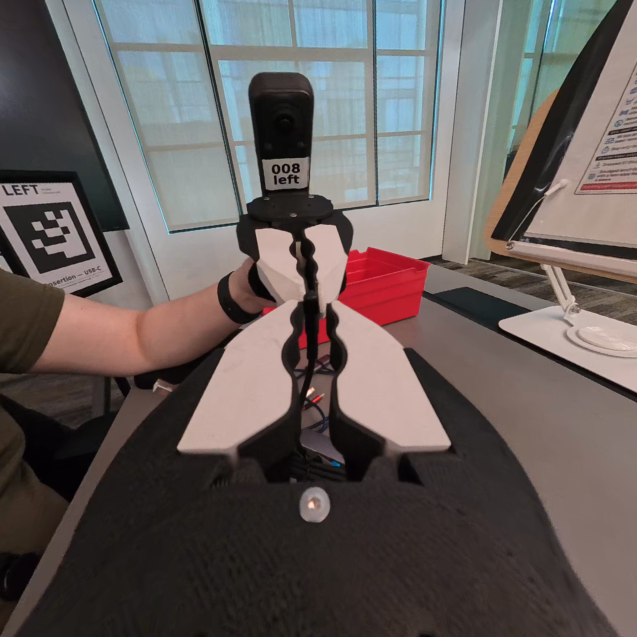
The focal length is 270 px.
Operator: If I'm looking through this camera, how far away is pixel (332, 468)? I need it in mm.
Robot: 247 millimetres.
Operator: If I'm looking through this camera, how far away is pixel (587, 390)? I need it in mm.
Robot: 310 millimetres.
Operator: If I'm looking through this camera, how far away is pixel (2, 459)? I need it in mm.
Robot: 285 millimetres.
Operator: If I'm looking through this camera, how far away is pixel (194, 191)? I need it in mm.
Robot: 2547 millimetres.
